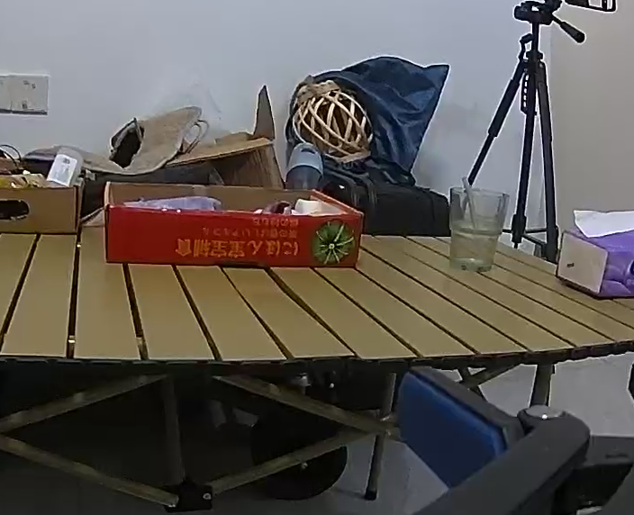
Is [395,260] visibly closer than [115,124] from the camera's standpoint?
Yes

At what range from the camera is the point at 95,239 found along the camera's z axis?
2.973 feet

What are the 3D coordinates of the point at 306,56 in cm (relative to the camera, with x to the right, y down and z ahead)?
(-1.7, -49.3, 160.6)

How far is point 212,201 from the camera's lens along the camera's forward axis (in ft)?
3.041

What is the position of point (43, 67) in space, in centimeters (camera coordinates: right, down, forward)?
(-62.0, -43.8, 140.7)

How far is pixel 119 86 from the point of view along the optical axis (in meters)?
1.476

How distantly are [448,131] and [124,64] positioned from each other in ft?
2.861

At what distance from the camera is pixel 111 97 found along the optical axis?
4.842ft

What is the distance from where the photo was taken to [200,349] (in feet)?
1.805

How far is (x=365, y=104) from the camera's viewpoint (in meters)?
1.490

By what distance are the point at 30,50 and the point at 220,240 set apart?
35.55 inches

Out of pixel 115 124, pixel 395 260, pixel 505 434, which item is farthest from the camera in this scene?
pixel 115 124

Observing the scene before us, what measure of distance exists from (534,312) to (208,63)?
107.4 centimetres

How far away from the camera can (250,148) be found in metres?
1.137

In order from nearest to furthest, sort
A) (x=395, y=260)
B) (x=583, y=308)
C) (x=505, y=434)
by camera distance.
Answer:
1. (x=505, y=434)
2. (x=583, y=308)
3. (x=395, y=260)

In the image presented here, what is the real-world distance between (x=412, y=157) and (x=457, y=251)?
2.115 feet

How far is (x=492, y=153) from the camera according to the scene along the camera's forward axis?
6.068ft

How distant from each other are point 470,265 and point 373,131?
2.128ft

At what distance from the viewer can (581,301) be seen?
2.650 ft

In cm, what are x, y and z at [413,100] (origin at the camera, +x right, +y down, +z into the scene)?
(22.9, -35.4, 150.6)

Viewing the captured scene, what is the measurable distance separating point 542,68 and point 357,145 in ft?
1.591

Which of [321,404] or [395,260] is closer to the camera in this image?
[321,404]

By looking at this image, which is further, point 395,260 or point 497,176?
point 497,176
